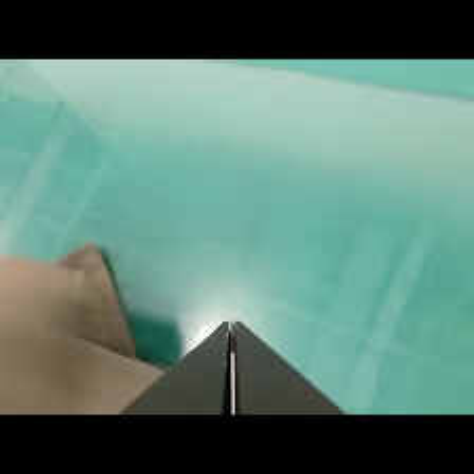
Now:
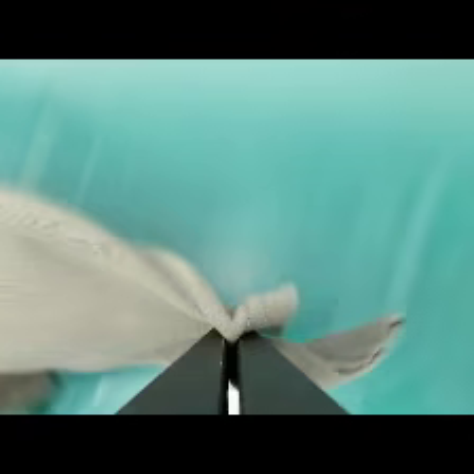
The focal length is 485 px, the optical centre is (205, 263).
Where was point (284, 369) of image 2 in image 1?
on the gripper
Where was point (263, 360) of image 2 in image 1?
on the gripper
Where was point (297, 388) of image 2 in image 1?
on the gripper
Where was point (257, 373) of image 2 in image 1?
on the gripper
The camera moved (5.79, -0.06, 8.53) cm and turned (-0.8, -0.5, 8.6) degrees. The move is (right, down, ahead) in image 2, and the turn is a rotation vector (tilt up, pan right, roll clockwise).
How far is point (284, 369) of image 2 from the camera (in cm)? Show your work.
Match in image 1: it moves with the camera, so can't triangulate
Depth ~ 13.0 cm
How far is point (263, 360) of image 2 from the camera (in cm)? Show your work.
Match in image 1: it moves with the camera, so can't triangulate
Depth ~ 13.7 cm
